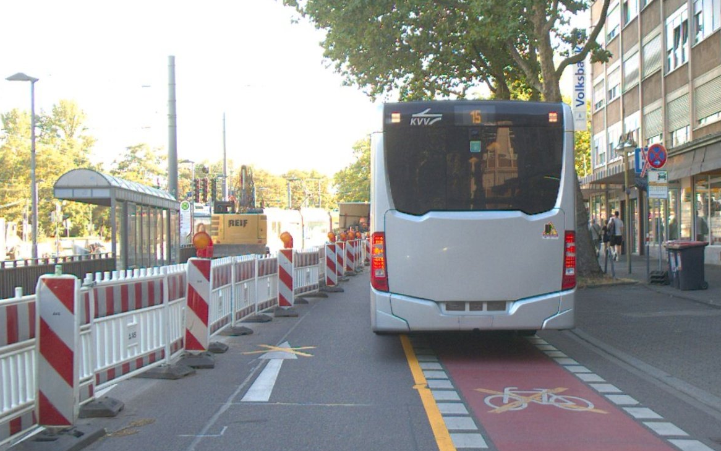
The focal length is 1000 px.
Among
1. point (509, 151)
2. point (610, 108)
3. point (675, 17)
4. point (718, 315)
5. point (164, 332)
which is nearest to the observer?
point (164, 332)

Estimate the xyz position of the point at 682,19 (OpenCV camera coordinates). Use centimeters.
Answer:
(1179, -719, 3592)

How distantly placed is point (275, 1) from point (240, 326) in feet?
39.0

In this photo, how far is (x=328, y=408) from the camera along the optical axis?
879 centimetres

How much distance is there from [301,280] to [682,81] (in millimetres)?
20037

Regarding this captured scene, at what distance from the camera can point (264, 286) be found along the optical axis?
1832cm

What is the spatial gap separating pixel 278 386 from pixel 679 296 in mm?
13532

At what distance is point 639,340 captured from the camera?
1395cm

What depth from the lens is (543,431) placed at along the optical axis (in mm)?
7746

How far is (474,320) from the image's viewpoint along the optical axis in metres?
11.5

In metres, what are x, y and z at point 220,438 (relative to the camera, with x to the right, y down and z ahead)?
(-1.04, 1.51, 7.52)

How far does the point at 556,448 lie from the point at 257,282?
10808 mm

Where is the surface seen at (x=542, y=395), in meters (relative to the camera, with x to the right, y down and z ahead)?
(1.74, 1.55, 9.45)

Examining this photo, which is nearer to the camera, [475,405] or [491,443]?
[491,443]

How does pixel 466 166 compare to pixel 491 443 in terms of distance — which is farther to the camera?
pixel 466 166

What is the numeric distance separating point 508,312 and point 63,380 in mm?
5747

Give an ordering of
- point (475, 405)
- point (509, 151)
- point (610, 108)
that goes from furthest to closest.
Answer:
point (610, 108) > point (509, 151) > point (475, 405)

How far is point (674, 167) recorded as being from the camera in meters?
28.7

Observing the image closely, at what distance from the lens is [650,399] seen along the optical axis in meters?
9.41

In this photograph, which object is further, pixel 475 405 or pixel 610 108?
pixel 610 108

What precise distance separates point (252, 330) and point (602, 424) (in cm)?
800

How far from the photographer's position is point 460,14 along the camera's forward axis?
2937cm

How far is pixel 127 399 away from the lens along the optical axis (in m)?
9.29
